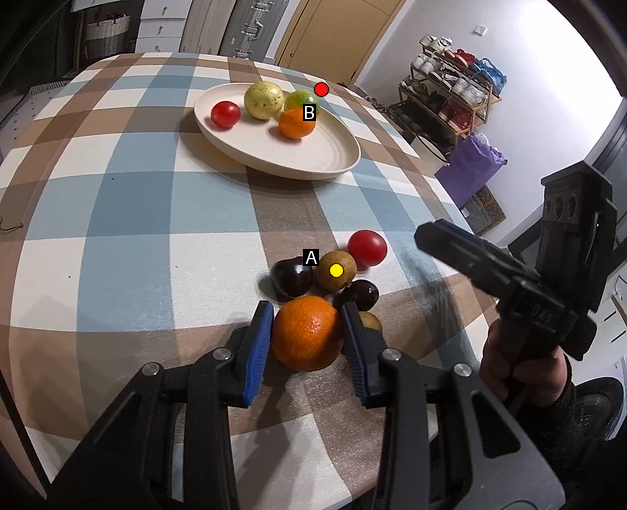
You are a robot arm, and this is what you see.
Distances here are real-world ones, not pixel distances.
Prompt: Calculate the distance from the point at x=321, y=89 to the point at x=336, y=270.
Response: 21.6 inches.

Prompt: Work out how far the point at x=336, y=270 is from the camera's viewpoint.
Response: 7.1 inches.

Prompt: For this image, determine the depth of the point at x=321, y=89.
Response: 20.8 inches.

